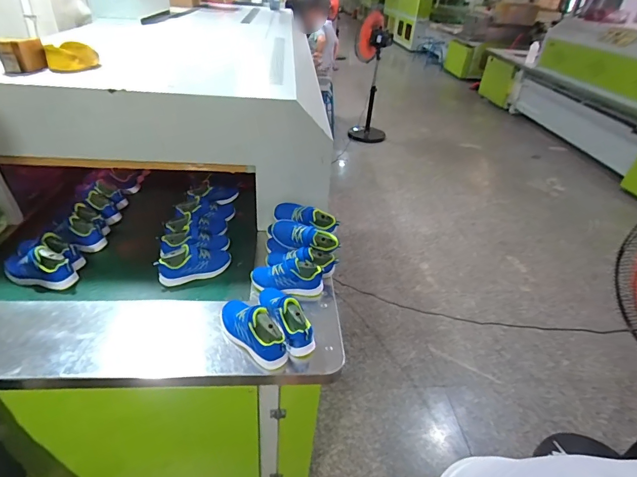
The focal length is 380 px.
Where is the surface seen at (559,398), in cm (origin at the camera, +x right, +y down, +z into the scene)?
(109.7, 73.0, 174.9)

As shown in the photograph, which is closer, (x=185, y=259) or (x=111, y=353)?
(x=111, y=353)

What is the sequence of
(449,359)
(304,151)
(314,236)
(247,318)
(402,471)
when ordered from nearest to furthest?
(247,318) < (314,236) < (304,151) < (402,471) < (449,359)

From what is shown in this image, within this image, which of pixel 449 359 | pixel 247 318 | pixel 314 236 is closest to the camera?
pixel 247 318

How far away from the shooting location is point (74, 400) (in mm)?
1089

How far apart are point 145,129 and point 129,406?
0.906 metres

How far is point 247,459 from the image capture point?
121.8 centimetres

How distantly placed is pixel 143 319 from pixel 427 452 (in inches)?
48.49

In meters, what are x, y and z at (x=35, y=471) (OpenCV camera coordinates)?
(-0.808, 0.666, 1.095)

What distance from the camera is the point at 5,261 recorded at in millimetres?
1156

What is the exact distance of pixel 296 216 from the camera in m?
1.212

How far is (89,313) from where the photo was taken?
3.341ft

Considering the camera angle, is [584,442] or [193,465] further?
[584,442]

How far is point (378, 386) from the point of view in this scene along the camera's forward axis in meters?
1.800

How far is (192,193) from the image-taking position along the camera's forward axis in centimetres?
148.9

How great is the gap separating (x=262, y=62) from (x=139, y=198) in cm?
78.9

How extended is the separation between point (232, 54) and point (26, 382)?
1.554 meters

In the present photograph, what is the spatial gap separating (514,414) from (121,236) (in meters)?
1.752

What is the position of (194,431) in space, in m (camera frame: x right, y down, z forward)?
(-0.389, 0.603, 1.201)

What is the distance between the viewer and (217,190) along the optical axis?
161.1 cm

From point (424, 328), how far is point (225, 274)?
1240 mm

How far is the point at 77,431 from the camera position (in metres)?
1.129

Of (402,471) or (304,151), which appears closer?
(304,151)
